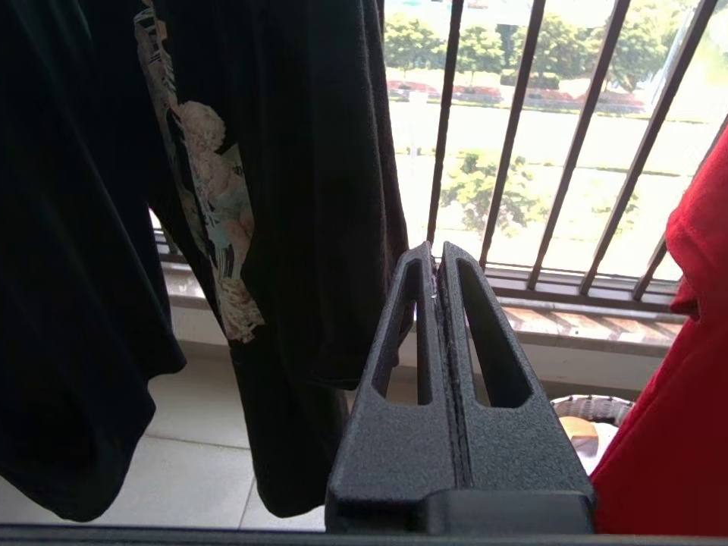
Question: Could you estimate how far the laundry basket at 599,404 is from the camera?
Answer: About 95.9 cm

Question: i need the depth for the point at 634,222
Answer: About 106.6 cm

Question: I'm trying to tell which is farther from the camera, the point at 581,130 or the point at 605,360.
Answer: The point at 605,360

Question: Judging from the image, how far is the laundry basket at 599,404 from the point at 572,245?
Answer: About 38.2 cm

